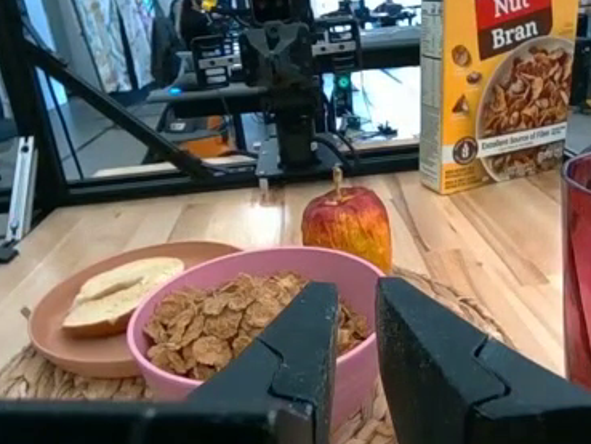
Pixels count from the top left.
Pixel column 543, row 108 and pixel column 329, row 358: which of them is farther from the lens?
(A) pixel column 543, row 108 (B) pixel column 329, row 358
(A)
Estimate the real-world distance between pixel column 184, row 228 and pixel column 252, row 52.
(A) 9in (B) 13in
(A)
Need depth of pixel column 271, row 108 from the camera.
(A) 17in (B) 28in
(B)
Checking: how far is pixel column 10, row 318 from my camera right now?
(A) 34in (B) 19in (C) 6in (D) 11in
(B)
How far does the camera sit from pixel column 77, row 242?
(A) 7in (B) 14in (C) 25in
(C)
